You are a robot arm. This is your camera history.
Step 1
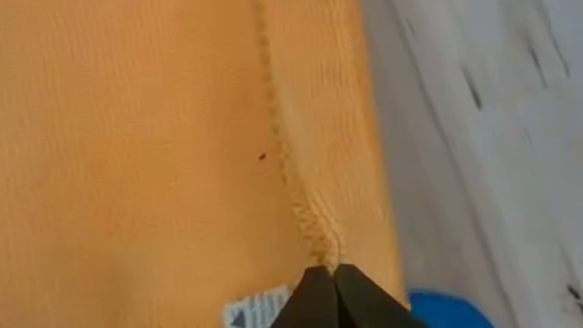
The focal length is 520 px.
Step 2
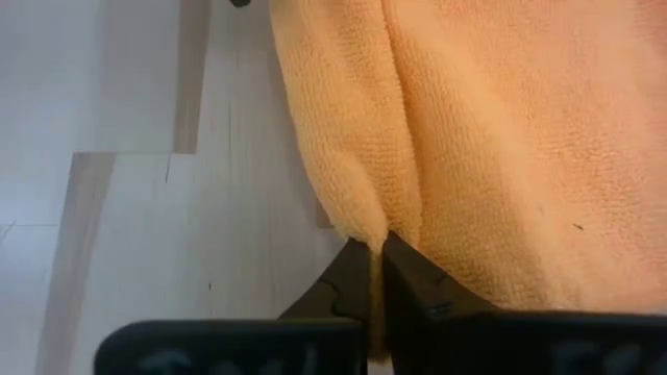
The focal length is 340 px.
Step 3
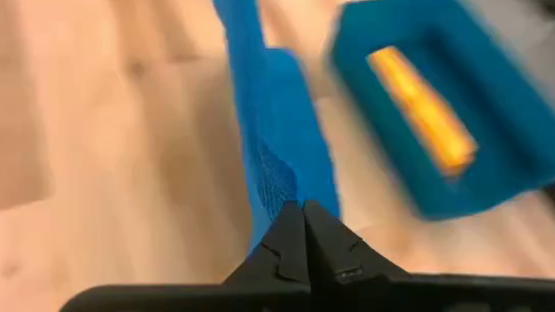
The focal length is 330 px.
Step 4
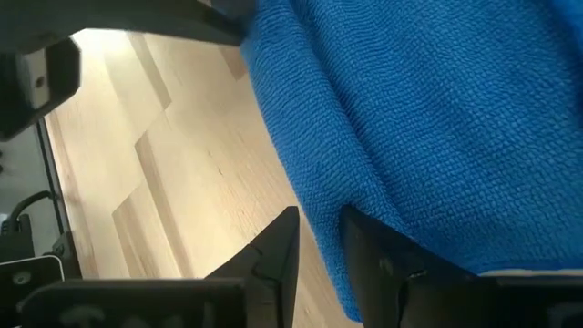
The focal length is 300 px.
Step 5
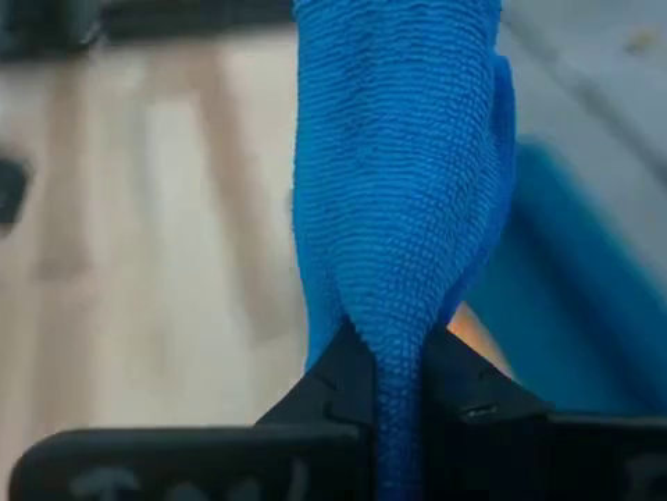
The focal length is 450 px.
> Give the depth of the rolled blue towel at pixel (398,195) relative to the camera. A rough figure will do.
~0.09 meters
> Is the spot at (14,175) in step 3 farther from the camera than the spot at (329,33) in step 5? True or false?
true
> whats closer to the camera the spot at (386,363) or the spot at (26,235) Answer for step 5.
the spot at (386,363)
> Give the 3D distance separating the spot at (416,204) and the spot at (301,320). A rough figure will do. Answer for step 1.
~0.09 meters
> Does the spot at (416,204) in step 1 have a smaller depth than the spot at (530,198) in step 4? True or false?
false
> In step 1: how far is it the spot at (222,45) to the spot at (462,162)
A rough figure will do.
~0.08 meters
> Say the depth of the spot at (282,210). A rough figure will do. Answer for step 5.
~0.33 meters
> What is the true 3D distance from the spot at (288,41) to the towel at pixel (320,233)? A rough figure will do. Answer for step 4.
~0.08 meters
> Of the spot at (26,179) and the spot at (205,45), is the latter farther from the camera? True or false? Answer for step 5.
true
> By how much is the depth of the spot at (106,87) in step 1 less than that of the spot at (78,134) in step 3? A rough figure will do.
0.14 meters
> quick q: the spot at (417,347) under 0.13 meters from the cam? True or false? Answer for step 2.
true
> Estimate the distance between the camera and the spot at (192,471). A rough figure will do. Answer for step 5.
~0.04 meters
